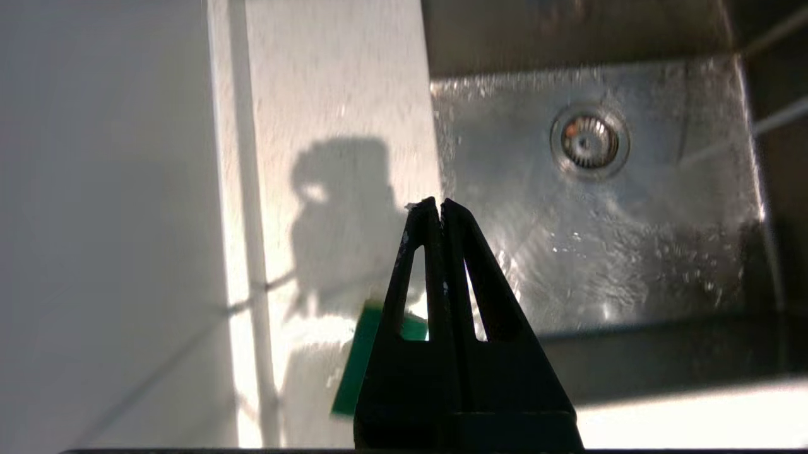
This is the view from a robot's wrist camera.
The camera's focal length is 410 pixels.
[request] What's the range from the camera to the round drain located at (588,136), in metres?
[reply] Approx. 0.616 metres
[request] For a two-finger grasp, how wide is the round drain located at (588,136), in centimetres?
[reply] Approx. 11.9 centimetres
